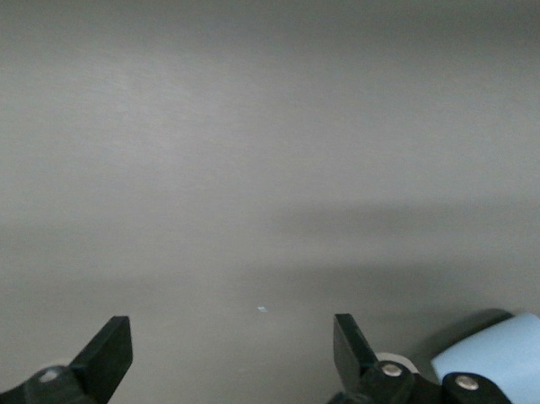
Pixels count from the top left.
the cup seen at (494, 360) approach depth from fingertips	6.0in.
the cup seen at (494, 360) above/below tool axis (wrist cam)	3.8in down.
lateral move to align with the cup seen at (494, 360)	9.3in right.
